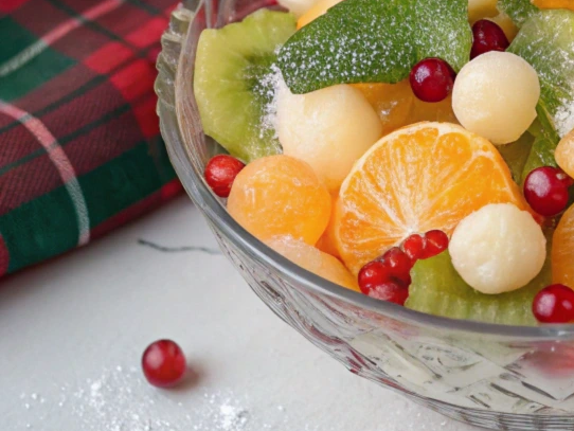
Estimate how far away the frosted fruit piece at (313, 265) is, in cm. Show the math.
Endpoints: (264, 240), (358, 287)
Real size ≈ 2.6 cm
Size in pixels = sqrt((358 - 264)^2 + (287 - 240)^2) = 105 px
Focal length ≈ 2800 px
Distance = focal length * real size / size in pixels = 2800 * 2.6 / 105 = 69.3 cm
